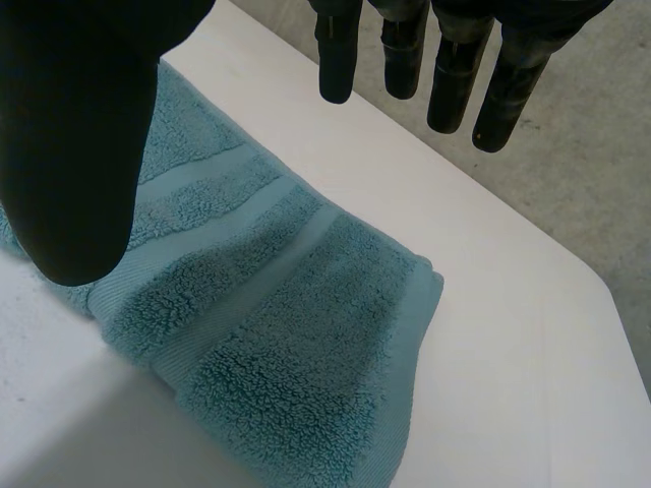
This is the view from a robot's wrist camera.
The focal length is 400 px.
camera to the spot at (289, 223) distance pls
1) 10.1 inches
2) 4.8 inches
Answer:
1)
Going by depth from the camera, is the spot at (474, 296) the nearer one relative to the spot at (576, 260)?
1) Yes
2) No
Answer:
1)
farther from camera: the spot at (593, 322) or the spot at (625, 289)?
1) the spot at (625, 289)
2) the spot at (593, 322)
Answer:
1)
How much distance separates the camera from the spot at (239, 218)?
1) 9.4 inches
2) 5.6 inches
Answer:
1)
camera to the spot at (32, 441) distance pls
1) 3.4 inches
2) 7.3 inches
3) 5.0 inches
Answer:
3)
